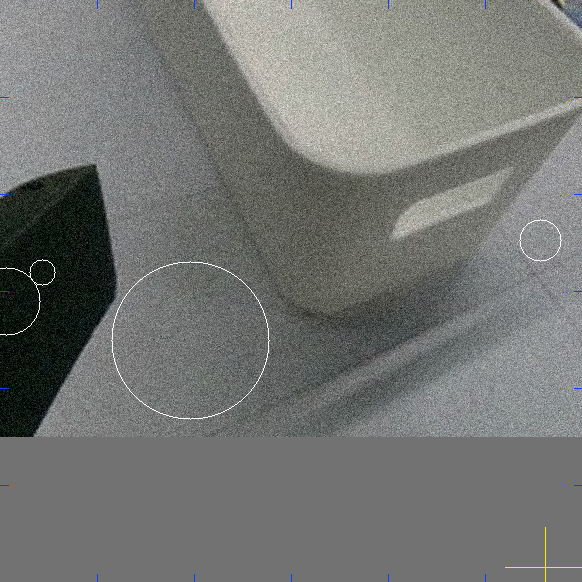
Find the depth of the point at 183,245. From the lens, the point at 183,245 is about 0.225 meters away.
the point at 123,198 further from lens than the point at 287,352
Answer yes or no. Yes
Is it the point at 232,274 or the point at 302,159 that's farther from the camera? Given the point at 232,274 and the point at 302,159, the farther one from the lens is the point at 232,274.
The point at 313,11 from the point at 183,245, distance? The real-world distance between the point at 313,11 and the point at 183,245 is approximately 0.153 meters.
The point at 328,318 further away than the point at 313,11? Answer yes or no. No
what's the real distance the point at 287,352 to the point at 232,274 The vector from the point at 287,352 to the point at 232,274 has a length of 0.038 meters.
